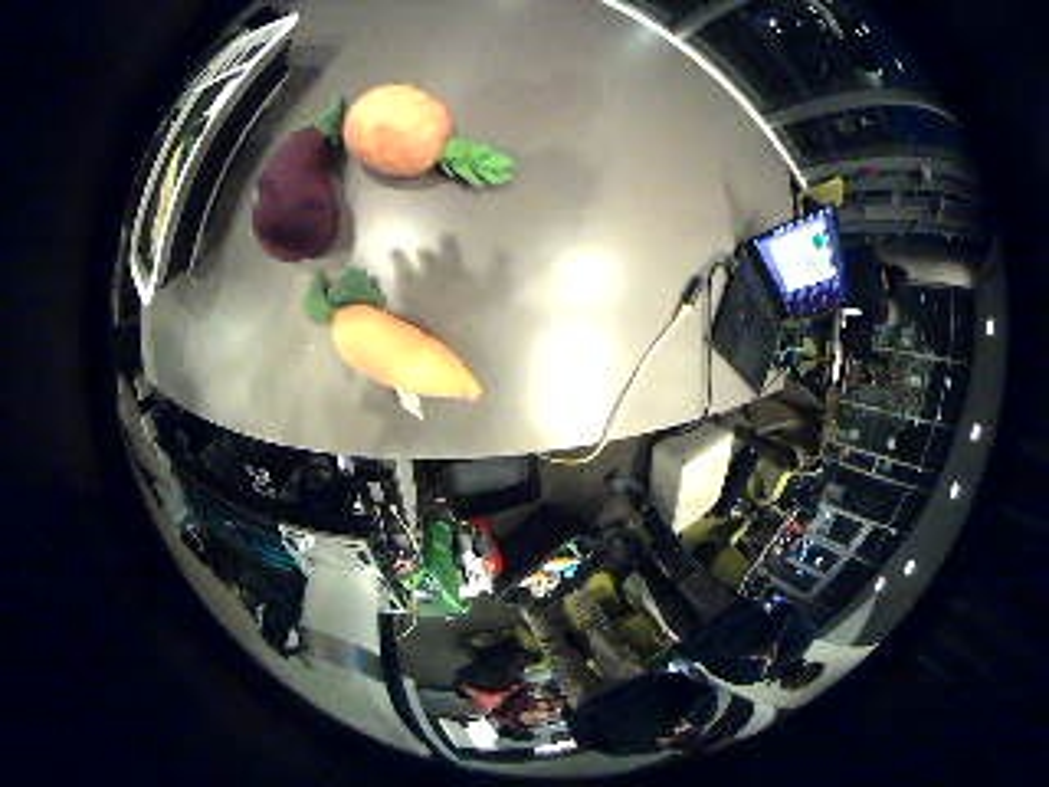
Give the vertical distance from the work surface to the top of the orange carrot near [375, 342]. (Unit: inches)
2.4 in
